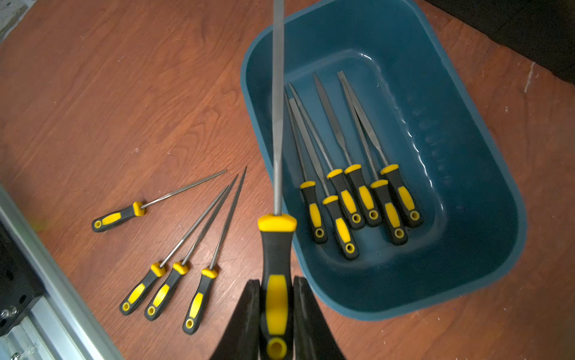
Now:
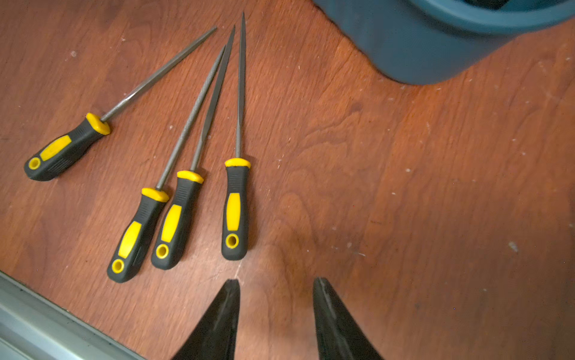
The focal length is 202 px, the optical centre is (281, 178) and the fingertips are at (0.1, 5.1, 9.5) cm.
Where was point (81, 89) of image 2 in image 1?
[135, 176]
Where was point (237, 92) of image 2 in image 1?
[224, 221]
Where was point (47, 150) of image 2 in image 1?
[107, 218]
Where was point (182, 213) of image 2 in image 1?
[169, 291]
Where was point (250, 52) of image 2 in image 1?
[241, 196]
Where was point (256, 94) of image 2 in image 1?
[236, 228]
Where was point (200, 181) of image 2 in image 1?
[185, 273]
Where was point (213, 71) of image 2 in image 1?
[215, 201]
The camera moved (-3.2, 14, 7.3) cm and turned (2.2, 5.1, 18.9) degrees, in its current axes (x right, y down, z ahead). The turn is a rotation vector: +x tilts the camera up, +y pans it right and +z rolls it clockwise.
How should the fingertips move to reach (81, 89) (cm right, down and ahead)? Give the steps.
Match in image 1: (135, 176)
Lens distortion: small
Without the rotation = (135, 176) rotated by (-2.2, -5.1, -18.9) degrees = (114, 238)
Parallax in y = 238 - 89 = 149 px
Pixels from centre = 238 - 178 = 60 px
Depth = (focal length * move down - pixels from centre * move ahead) / parallax = (202 * 14 - 60 * 7.3) / 149 = (2828 - 438) / 149 = 2390 / 149 = 16.0 cm
Right of the camera ~ -15.9 cm
Down from the camera ~ -6.6 cm
Offset = (right, down, depth) - fingertips = (-15.9, -6.6, 16.0) - (0.1, 5.1, 9.5) = (-16.0, -11.7, 6.5) cm
Would the fingertips close on that exact spot? no
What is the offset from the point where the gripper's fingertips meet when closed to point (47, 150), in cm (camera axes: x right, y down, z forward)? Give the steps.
Match in image 1: (107, 218)
Lens distortion: small
Without the rotation = (107, 218) rotated by (-2.2, -5.1, -18.9) degrees = (97, 293)
Parallax in y = 293 - 150 = 143 px
Pixels from centre = 293 - 178 = 115 px
Depth = (focal length * move down - pixels from centre * move ahead) / parallax = (202 * 14 - 115 * 7.3) / 143 = (2828 - 839.5) / 143 = 1988.5 / 143 = 13.9 cm
Right of the camera ~ -16.2 cm
Down from the camera ~ -1.8 cm
Offset = (right, down, depth) - fingertips = (-16.2, -1.8, 13.9) - (0.1, 5.1, 9.5) = (-16.3, -6.9, 4.4) cm
Would the fingertips close on that exact spot? no
